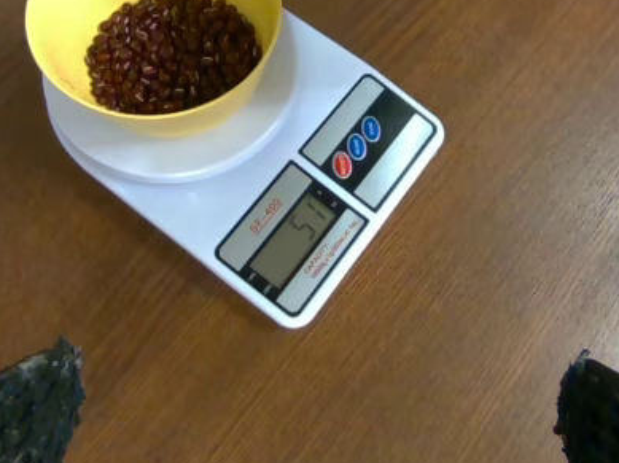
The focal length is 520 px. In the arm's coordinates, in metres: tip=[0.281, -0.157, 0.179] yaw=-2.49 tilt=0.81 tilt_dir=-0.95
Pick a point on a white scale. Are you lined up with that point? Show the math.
White scale: pixel (272, 191)
Spot straight below the gripper: (315, 388)
Offset right in the picture: about -0.025 m
Offset up in the picture: about 0.102 m
Picture right, in the arm's axes = (cos(yaw), sin(yaw)) = (cos(-2.49), sin(-2.49)) = (-0.795, -0.606)
Picture up, in the arm's axes = (-sin(yaw), cos(yaw)) = (0.606, -0.795)
Move = offset right * picture right + offset up * picture up = -0.025 * (-0.795, -0.606) + 0.102 * (0.606, -0.795) = (0.082, -0.066) m
Goal = tip + move = (0.281, -0.157) + (0.082, -0.066) = (0.363, -0.223) m
Distance to move = sqrt(0.082^2 + (-0.066)^2) = 0.105 m
Lined up (within 0.02 m)? 0.105 >= 0.02, so no
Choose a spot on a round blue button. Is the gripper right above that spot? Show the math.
Round blue button: pixel (368, 126)
Spot straight below the gripper: (315, 388)
Offset right in the picture: about 0.029 m
Offset up in the picture: about 0.145 m
Picture right, in the arm's axes = (cos(yaw), sin(yaw)) = (cos(-2.49), sin(-2.49)) = (-0.795, -0.606)
Picture up, in the arm's axes = (-sin(yaw), cos(yaw)) = (0.606, -0.795)
Move = offset right * picture right + offset up * picture up = 0.029 * (-0.795, -0.606) + 0.145 * (0.606, -0.795) = (0.065, -0.133) m
Goal = tip + move = (0.281, -0.157) + (0.065, -0.133) = (0.346, -0.290) m
Distance to move = sqrt(0.065^2 + (-0.133)^2) = 0.148 m
Lined up (within 0.02 m)? 0.148 >= 0.02, so no
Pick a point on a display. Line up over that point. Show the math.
Display: pixel (307, 221)
Spot straight below the gripper: (315, 388)
Offset right in the picture: about -0.006 m
Offset up in the picture: about 0.086 m
Picture right, in the arm's axes = (cos(yaw), sin(yaw)) = (cos(-2.49), sin(-2.49)) = (-0.795, -0.606)
Picture up, in the arm's axes = (-sin(yaw), cos(yaw)) = (0.606, -0.795)
Move = offset right * picture right + offset up * picture up = -0.006 * (-0.795, -0.606) + 0.086 * (0.606, -0.795) = (0.057, -0.065) m
Goal = tip + move = (0.281, -0.157) + (0.057, -0.065) = (0.338, -0.222) m
Distance to move = sqrt(0.057^2 + (-0.065)^2) = 0.086 m
Lined up to begin with (within 0.02 m)? 0.086 >= 0.02, so no
